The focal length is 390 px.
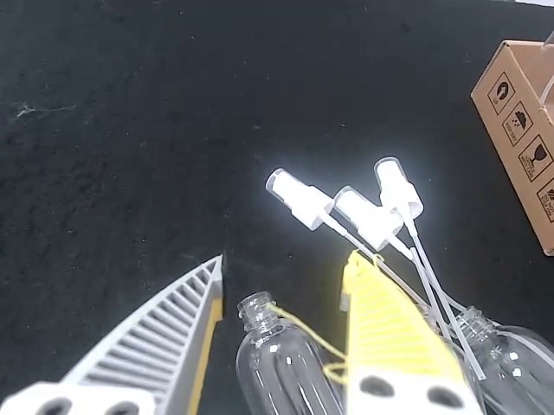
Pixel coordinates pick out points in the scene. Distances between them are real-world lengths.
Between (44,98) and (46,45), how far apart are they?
0.215 feet

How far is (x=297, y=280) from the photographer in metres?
0.233

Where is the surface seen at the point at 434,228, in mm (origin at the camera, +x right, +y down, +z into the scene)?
(112, 18, 261)

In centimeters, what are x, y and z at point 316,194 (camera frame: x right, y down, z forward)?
(3.1, -0.5, 24.2)

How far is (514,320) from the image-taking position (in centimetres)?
23.1

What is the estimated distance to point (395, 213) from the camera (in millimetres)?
255

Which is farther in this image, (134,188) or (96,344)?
(134,188)

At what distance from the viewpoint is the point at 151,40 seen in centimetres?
34.1

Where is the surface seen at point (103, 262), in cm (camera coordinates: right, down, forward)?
(-9.5, 3.5, 22.8)

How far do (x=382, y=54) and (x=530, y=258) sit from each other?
21.1 centimetres

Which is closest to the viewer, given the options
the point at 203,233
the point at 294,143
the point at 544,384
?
the point at 544,384

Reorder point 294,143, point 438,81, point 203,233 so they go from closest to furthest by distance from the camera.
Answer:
point 203,233
point 294,143
point 438,81

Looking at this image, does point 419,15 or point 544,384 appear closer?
point 544,384

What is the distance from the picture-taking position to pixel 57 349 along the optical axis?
0.661ft

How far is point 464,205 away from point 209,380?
203 mm

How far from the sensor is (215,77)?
1.060 ft

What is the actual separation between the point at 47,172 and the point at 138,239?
81mm

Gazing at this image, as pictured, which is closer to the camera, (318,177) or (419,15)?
(318,177)

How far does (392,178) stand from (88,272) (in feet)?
0.649

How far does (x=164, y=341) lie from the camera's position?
0.086 m

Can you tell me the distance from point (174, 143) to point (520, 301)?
0.805ft

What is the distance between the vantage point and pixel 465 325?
194mm

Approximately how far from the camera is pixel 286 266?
0.237 metres
